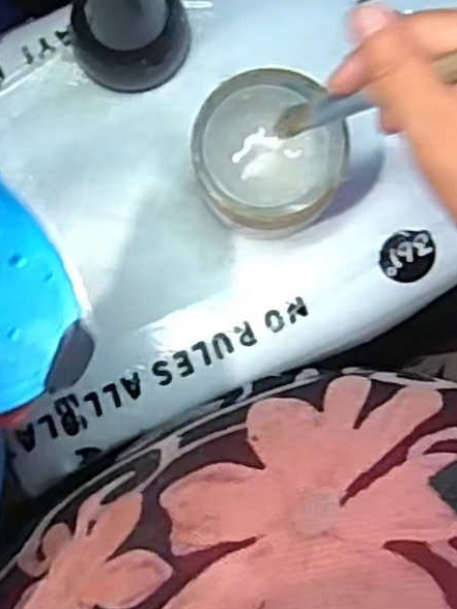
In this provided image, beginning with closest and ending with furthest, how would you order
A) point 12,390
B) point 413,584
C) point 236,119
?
point 413,584
point 12,390
point 236,119

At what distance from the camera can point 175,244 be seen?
1.508 feet

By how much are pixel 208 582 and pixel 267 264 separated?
211mm

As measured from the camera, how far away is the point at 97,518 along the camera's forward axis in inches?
13.04

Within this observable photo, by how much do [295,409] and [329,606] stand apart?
0.091 meters

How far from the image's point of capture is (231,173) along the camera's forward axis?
44.3cm

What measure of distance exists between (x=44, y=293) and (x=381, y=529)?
0.150 meters

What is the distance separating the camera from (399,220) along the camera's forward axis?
1.482 ft

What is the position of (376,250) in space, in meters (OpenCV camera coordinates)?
(0.084, -0.031, 0.453)

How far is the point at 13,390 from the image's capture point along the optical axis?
30.8 centimetres

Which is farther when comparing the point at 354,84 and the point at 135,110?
the point at 135,110

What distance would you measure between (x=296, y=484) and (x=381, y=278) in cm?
18.7

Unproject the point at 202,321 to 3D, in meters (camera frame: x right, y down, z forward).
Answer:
(-0.014, 0.008, 0.453)

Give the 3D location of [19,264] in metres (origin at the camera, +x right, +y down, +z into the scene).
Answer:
(-0.080, -0.016, 0.308)

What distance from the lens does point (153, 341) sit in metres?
0.451

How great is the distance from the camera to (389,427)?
12.31 inches

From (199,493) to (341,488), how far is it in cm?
5.4

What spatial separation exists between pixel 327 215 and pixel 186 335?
0.104m

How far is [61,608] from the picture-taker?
1.004 feet

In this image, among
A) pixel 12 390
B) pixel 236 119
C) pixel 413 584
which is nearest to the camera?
pixel 413 584

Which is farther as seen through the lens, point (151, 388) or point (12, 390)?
point (151, 388)

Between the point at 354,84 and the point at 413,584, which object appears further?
the point at 354,84

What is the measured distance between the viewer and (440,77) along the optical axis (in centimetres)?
29.2
